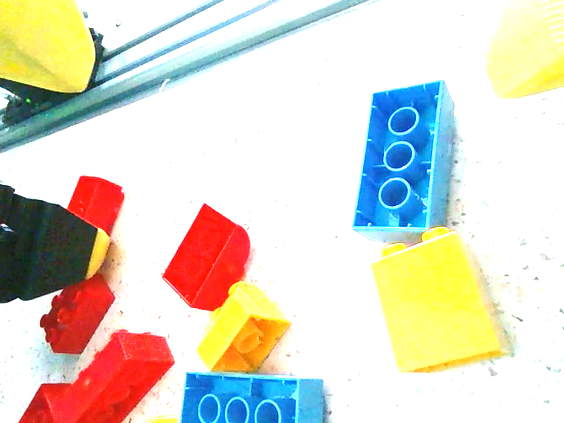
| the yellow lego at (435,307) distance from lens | 12.4 cm |
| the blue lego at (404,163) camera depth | 16.3 cm |
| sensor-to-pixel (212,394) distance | 17.5 cm |
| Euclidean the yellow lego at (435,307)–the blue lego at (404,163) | 6.4 cm |
